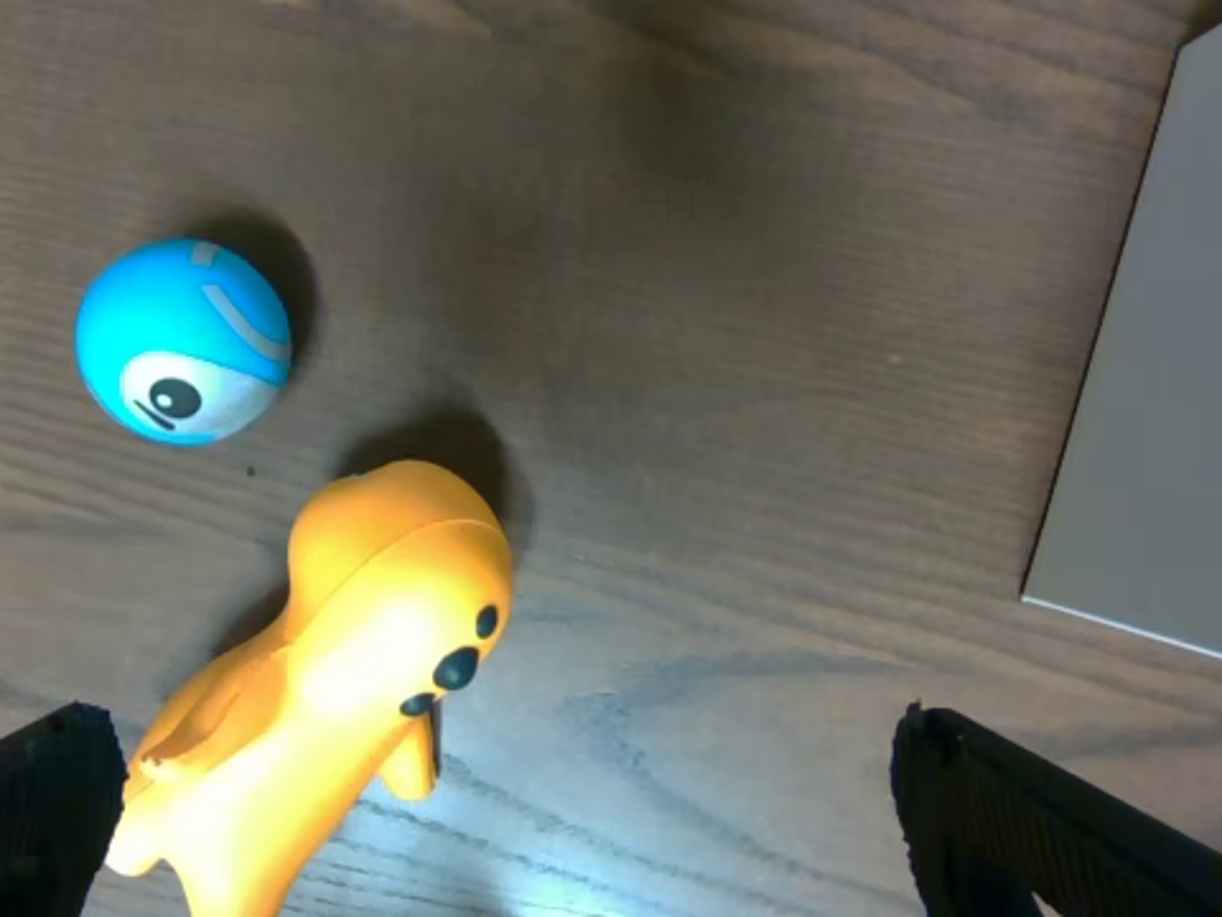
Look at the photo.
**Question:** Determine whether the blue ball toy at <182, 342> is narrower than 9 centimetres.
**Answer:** Yes

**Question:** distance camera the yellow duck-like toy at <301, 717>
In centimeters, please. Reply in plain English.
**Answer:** Somewhere near 20.9 centimetres.

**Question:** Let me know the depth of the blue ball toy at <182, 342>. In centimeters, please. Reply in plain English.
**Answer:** Maybe 21.6 centimetres.

